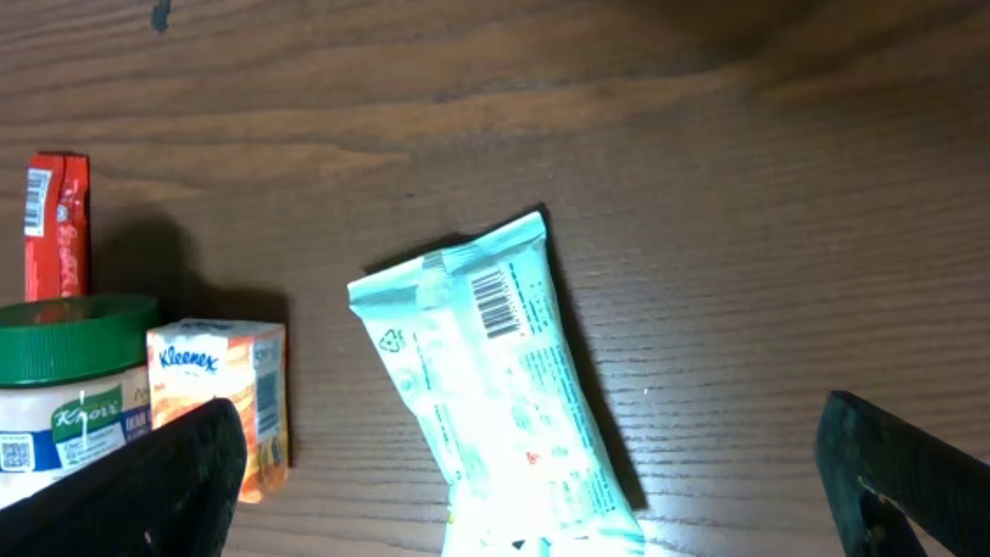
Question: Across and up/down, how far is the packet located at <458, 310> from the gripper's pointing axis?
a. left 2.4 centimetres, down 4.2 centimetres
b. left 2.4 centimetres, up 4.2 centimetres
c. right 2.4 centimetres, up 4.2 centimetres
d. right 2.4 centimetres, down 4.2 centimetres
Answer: a

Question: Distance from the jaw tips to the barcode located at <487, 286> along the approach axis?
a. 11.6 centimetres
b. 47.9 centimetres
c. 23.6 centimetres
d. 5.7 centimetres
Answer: a

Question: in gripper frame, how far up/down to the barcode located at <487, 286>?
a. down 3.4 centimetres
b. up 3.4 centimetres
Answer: a

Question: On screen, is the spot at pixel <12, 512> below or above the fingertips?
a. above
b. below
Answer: b

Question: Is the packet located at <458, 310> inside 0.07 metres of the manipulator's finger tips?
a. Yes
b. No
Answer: b

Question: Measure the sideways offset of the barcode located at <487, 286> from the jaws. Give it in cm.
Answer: left 1.3 centimetres

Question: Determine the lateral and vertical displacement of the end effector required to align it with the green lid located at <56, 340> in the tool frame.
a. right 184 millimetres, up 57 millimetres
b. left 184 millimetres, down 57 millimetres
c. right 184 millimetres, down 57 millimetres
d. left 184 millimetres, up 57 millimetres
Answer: b

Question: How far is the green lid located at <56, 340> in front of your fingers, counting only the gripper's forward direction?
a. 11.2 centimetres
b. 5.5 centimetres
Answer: a

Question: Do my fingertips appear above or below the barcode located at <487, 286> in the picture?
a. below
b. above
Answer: a

